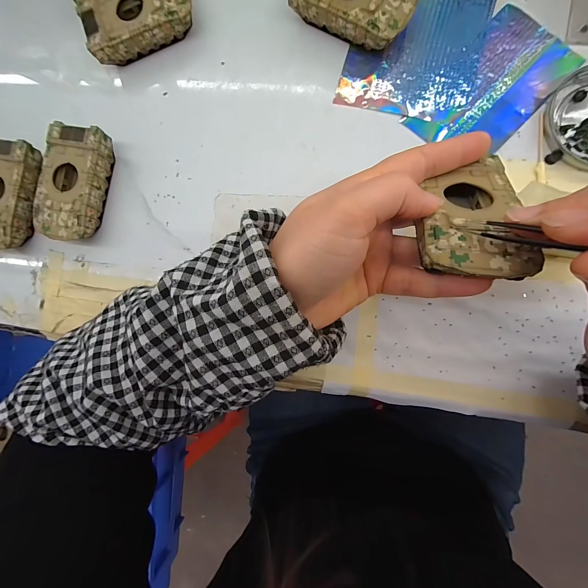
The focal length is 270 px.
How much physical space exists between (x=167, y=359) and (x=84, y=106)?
0.871 ft

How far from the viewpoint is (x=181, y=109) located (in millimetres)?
247

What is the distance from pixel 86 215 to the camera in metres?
0.23

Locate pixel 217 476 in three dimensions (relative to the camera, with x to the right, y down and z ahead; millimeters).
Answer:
(-250, 595, 887)

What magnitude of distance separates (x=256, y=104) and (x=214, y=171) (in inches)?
2.66

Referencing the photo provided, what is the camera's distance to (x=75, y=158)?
9.18 inches

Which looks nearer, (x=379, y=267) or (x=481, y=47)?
(x=379, y=267)

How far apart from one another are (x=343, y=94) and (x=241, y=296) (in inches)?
8.44

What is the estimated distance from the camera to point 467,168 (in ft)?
0.53

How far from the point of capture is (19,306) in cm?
25.9

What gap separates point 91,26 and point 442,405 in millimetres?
430

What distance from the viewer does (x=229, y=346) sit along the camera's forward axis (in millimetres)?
130

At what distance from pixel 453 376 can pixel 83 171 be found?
1.132 ft

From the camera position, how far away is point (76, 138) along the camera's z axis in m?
0.23

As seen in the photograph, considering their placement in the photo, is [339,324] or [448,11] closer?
[339,324]

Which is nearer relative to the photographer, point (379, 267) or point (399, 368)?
point (379, 267)

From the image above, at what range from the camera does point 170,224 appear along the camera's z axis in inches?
9.66

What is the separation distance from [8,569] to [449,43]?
1.503ft

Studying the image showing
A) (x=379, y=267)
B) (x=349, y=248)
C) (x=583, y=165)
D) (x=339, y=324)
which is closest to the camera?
(x=349, y=248)

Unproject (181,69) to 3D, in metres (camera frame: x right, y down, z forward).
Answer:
(-0.103, -0.206, 0.250)

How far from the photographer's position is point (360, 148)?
0.23 m

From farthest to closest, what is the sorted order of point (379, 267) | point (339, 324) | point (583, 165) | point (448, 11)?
point (448, 11)
point (583, 165)
point (339, 324)
point (379, 267)

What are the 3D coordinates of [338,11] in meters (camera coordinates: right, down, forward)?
(0.035, -0.220, 0.212)
